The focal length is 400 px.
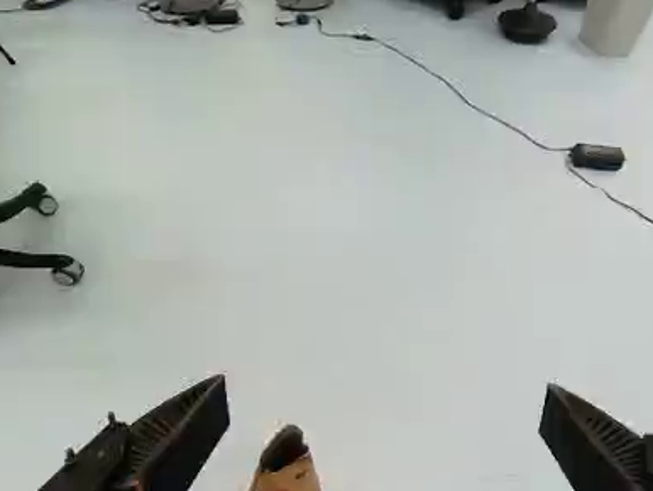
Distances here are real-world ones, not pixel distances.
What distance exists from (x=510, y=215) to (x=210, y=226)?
1009 mm

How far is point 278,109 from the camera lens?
6.398 feet

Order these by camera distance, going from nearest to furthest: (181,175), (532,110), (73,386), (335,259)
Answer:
(73,386) → (335,259) → (181,175) → (532,110)

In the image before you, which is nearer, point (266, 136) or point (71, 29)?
point (266, 136)

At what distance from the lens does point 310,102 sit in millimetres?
1980

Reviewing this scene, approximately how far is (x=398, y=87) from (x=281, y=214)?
3.391ft

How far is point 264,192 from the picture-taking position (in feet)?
4.99

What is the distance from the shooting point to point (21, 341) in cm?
114.0

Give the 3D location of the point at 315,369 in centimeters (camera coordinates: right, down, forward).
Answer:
(-2.8, 31.1, 99.2)

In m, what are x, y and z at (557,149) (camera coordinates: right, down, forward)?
(0.947, -0.396, 1.605)

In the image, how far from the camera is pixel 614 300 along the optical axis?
105.5 centimetres

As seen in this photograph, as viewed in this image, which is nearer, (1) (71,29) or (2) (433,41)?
(2) (433,41)

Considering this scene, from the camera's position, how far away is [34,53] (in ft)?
8.44

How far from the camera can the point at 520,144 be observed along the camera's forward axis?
64.71 inches

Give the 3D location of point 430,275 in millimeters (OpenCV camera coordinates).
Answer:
(312, 88, 1182)

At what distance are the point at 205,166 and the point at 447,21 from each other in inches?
75.88

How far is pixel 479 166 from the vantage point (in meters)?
1.55

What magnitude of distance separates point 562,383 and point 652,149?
4.188ft

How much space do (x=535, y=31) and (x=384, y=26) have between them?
0.88 metres

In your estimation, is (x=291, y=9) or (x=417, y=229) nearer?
(x=417, y=229)

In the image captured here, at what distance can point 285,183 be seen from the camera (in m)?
1.55

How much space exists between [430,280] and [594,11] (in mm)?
2043

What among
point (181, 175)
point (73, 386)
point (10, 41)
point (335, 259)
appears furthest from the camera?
point (10, 41)
